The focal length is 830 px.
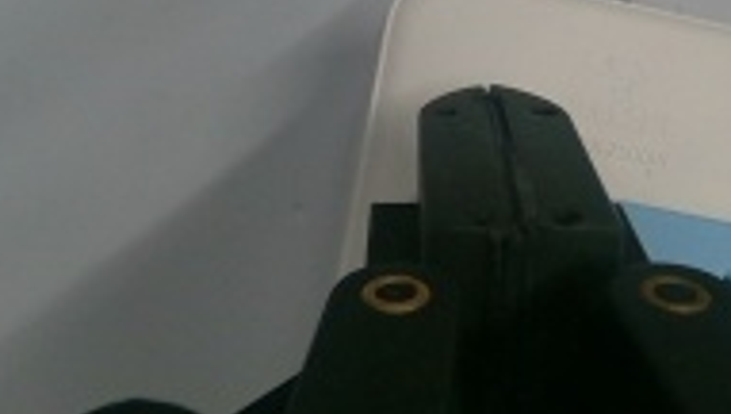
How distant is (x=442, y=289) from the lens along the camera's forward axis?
0.239 ft

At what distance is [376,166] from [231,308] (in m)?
0.050

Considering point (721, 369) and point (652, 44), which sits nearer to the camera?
point (721, 369)

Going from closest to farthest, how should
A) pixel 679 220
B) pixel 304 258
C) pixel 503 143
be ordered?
pixel 503 143 → pixel 679 220 → pixel 304 258

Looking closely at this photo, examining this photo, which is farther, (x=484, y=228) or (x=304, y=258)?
(x=304, y=258)

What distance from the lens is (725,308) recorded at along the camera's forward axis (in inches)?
2.78

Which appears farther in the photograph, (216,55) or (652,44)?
(216,55)

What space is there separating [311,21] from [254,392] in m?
0.064

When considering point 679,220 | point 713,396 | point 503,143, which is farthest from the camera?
point 679,220

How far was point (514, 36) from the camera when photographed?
12.0cm

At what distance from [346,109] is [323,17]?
0.061 ft

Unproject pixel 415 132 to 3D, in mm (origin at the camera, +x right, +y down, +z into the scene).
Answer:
(6, -9, 98)

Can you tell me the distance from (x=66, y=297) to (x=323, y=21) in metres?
0.063

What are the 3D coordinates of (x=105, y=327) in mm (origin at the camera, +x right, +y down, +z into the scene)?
(-40, 18, 132)

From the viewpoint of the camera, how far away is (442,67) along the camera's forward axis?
118 millimetres

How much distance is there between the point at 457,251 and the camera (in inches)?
3.05

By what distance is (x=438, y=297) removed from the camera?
2.85 inches

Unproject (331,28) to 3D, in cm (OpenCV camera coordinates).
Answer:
(-0.6, -3.2, 14.9)

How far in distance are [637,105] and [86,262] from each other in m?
0.088

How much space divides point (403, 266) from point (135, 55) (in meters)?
0.086

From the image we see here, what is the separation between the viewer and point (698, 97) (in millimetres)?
121

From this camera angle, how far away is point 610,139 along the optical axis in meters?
0.117

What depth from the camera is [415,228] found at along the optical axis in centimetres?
8.9
